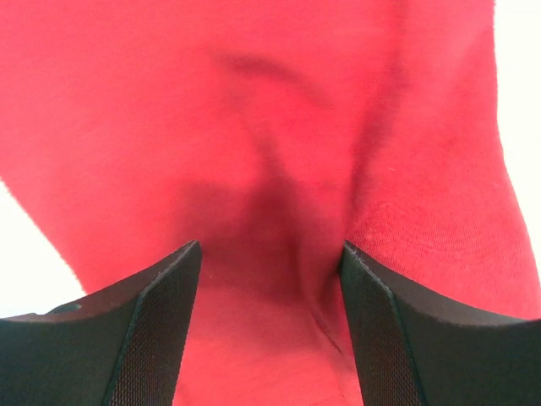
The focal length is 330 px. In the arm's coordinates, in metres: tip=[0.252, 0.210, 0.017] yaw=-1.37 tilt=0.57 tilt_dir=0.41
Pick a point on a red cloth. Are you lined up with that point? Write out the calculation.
Red cloth: at (271, 131)
Spot straight below the gripper: (267, 249)
Offset right in the image ≈ 0.002 m
Offset up in the image ≈ 0.052 m
Image right, in the arm's axes = (cos(yaw), sin(yaw)) = (cos(-1.37), sin(-1.37)) = (0.199, -0.980)
Image up, in the arm's axes = (-sin(yaw), cos(yaw)) = (0.980, 0.199)
Move = offset right × image right + offset up × image up = 0.002 × (0.199, -0.980) + 0.052 × (0.980, 0.199) = (0.051, 0.008) m
Goal = tip + move = (0.252, 0.210) + (0.051, 0.008) = (0.303, 0.218) m
Distance to move = √(0.051² + 0.008²) = 0.052 m
Lined up (within 0.02 m)? 0.052 ≥ 0.02, so no
